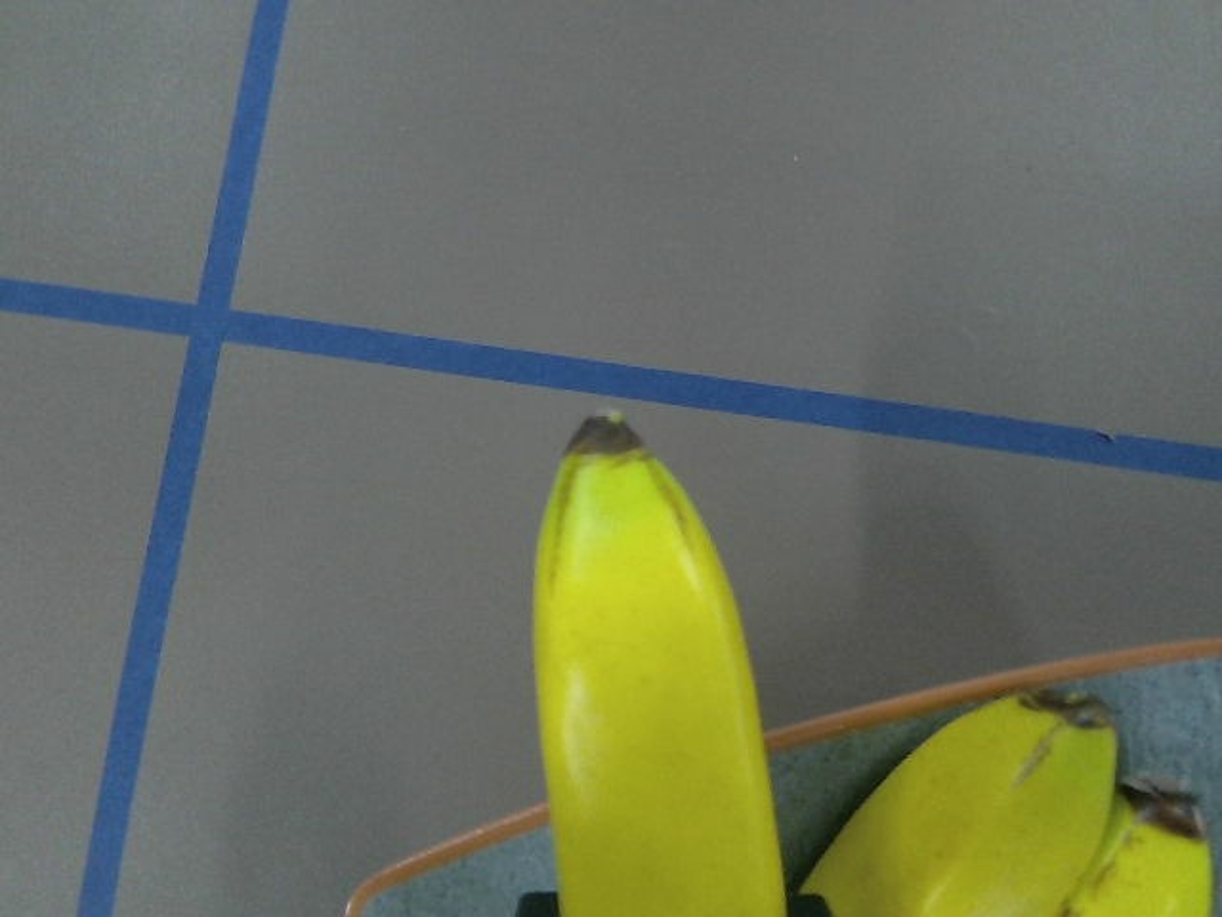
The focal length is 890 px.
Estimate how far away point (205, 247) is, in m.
0.270
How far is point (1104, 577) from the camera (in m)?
0.256
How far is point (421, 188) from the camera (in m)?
0.271
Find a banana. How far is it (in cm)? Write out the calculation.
Location: (652, 736)
Endpoints: (537, 683), (748, 658)
Size in the image = √((748 - 537)² + (683 - 658)²) = 212 px
Actual size ≈ 3.4 cm
Depth = focal length · actual size / size in the image = 890 · 3.4 / 212 = 14.3 cm
